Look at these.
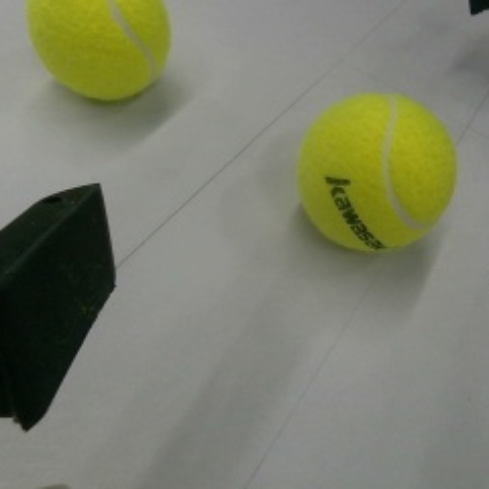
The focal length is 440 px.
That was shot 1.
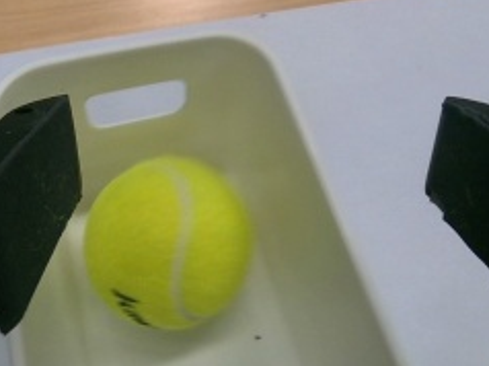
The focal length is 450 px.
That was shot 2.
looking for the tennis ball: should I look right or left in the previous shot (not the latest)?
Right.
